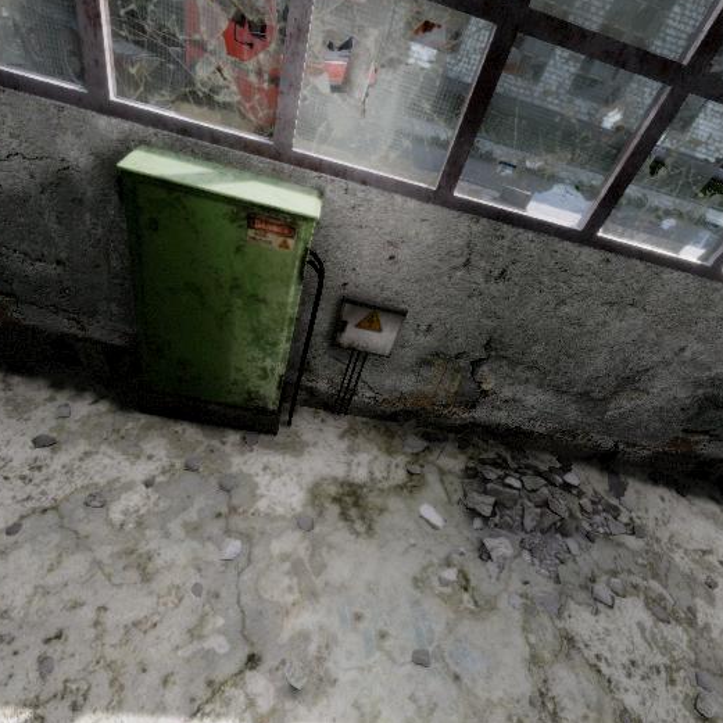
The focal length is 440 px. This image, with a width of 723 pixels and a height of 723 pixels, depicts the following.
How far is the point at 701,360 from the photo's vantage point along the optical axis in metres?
4.74

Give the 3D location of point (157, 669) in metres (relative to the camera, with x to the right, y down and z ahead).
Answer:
(-1.43, 2.17, 2.99)

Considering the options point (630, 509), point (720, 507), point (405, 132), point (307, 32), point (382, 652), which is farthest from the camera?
point (405, 132)

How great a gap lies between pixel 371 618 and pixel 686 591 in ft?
11.7

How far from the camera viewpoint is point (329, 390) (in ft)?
16.5

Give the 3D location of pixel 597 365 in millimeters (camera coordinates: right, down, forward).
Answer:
(2529, 58, 4791)

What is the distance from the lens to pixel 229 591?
349cm

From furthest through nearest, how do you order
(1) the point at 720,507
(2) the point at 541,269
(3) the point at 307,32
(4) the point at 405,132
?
(4) the point at 405,132 → (1) the point at 720,507 → (2) the point at 541,269 → (3) the point at 307,32

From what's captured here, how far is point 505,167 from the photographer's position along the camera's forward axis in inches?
657

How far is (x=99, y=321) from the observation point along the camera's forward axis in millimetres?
4400

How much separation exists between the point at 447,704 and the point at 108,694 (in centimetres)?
243

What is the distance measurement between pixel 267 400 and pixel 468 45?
24.9 m

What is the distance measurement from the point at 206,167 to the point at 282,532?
3.09m

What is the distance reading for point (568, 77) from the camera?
2351 cm

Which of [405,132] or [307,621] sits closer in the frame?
[307,621]

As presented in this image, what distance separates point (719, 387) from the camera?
197 inches

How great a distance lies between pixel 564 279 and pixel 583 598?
3.10 meters

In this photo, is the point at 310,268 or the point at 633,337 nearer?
the point at 310,268

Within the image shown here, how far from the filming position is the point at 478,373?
487 centimetres

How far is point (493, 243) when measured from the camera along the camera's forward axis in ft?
12.7

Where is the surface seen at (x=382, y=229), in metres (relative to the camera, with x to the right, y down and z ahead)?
(0.17, -1.10, 3.80)

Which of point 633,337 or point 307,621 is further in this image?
point 633,337

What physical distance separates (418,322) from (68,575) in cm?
362
